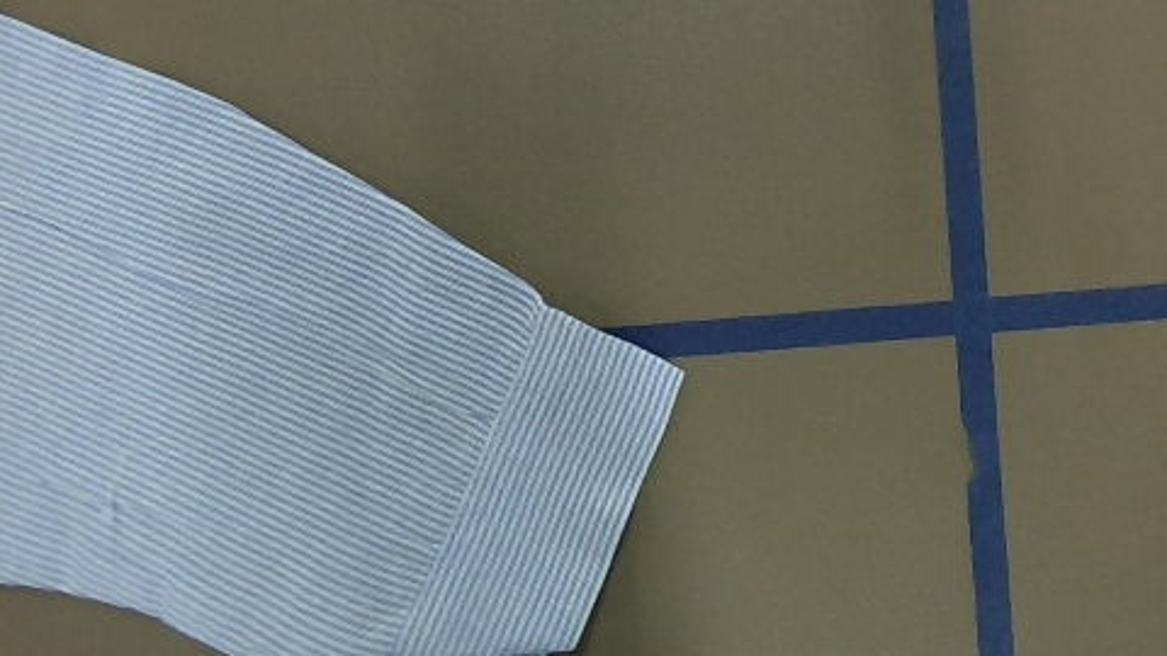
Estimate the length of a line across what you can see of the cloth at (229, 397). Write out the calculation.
Real span ≈ 13.5 cm
Opposite edges: (146, 611), (322, 161)
Span in pixels = √((322 - 146)² + (611 - 161)²) = 483 px
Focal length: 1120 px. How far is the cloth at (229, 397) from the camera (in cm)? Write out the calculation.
Depth = focal length · real span / span in pixels = 1120 · 13.5 / 483 = 31.3 cm
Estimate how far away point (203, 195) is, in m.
0.31
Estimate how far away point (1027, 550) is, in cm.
31.3
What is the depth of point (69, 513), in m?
0.32
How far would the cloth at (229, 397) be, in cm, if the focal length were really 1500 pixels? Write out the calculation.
Depth = focal length · real span / span in pixels = 1500 · 13.5 / 483 = 41.9 cm
